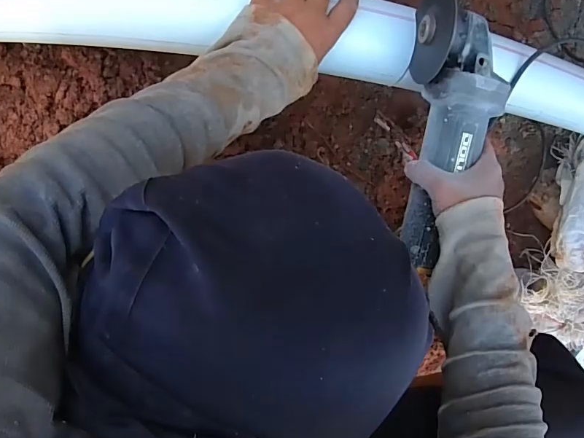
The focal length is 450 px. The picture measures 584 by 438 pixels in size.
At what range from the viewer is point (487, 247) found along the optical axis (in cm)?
36.1

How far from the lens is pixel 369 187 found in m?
0.605

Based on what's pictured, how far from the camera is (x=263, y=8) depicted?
0.348 metres

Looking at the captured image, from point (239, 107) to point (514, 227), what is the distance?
576mm

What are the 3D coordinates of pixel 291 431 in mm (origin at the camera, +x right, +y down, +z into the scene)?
(-1, 85, 166)

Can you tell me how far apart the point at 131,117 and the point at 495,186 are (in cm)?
32.6

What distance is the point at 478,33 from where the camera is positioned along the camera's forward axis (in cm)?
35.3

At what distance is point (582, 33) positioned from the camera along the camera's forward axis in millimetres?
566

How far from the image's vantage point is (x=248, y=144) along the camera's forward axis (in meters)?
0.614

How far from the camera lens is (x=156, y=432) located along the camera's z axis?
160 millimetres

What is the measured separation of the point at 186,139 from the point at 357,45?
0.758 ft

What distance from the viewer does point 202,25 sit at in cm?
37.5

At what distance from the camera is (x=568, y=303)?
0.673 metres

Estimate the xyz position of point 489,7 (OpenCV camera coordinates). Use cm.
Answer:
(31.8, -33.9, 61.6)

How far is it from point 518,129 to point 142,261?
650 mm

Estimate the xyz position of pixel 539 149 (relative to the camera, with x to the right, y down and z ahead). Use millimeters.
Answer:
(402, -109, 645)

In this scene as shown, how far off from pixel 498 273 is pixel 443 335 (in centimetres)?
9.5

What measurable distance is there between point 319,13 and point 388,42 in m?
0.094
